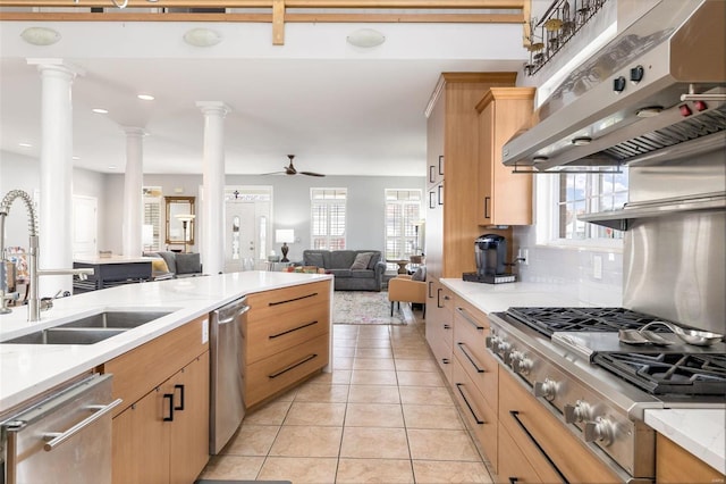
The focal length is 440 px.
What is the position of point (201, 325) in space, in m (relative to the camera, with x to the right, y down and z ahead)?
(-0.75, 0.39, 2.04)

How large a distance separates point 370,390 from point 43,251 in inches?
121

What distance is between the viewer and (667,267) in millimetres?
1718

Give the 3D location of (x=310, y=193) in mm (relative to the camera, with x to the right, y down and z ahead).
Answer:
(-1292, -1181, 10758)

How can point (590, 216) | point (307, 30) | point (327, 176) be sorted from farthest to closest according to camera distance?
point (327, 176), point (307, 30), point (590, 216)

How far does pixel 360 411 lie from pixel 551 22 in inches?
110

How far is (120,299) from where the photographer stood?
85.0 inches

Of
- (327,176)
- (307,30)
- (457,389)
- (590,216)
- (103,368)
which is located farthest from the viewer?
(327,176)

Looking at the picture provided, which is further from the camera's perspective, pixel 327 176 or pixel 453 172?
pixel 327 176

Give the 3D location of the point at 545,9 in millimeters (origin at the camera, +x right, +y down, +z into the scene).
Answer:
(1449, -1846, 3494)

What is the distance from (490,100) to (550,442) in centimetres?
266

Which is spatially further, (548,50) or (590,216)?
(548,50)

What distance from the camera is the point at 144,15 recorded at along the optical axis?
11.9 ft

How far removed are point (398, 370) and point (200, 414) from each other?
87.3 inches

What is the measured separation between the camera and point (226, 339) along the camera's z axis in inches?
90.3

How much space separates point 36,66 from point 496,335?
14.5ft

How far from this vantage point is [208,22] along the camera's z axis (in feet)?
11.9

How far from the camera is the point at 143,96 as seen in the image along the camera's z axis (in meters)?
4.63

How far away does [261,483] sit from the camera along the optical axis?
213cm

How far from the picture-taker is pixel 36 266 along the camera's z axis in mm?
1585

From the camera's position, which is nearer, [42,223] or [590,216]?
[590,216]

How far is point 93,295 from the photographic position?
2.32 metres

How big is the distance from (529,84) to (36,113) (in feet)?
18.7
